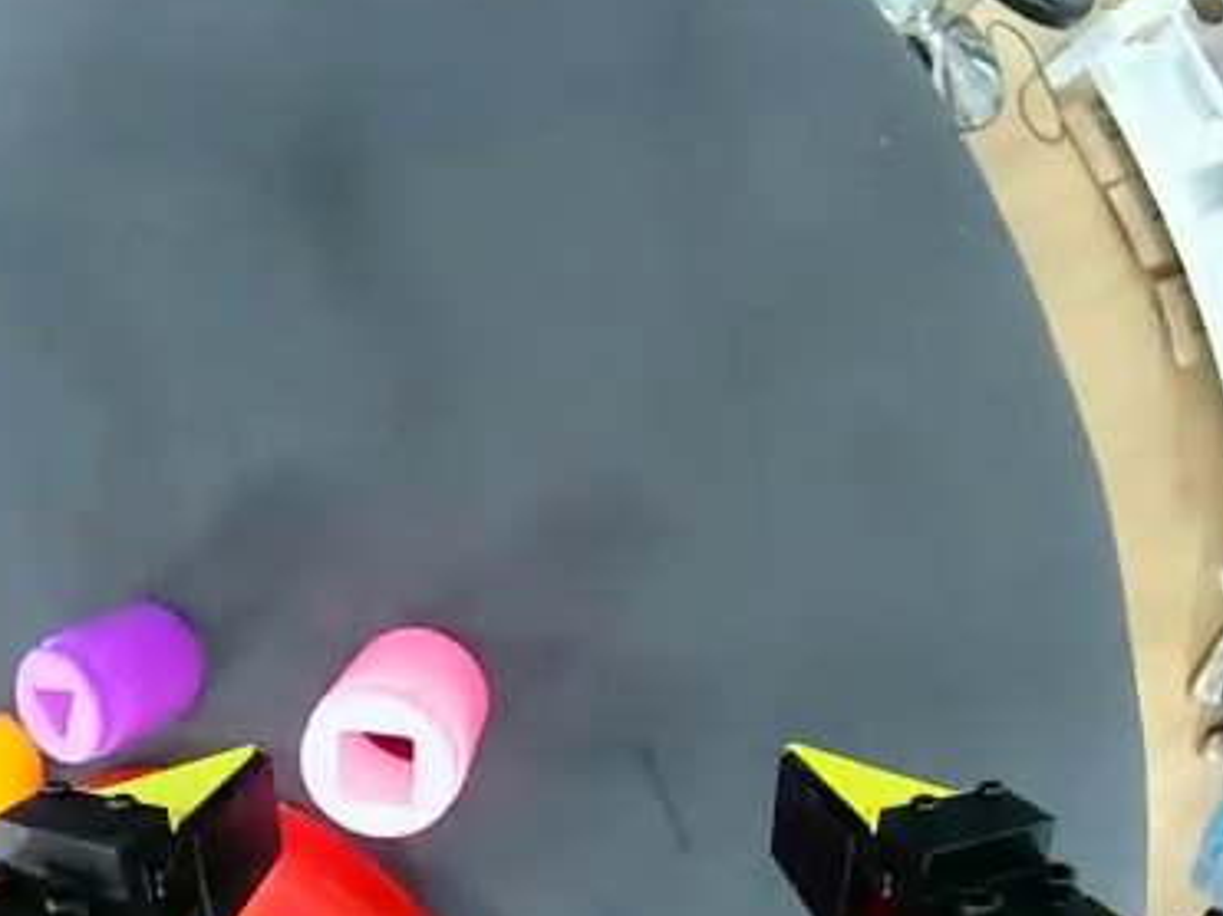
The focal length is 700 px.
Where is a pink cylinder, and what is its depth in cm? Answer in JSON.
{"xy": [387, 749], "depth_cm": 14.5}
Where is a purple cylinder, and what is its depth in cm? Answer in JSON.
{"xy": [117, 677], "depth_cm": 14.6}
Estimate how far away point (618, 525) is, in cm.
18.5
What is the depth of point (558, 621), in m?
0.186
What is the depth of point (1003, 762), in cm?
18.7
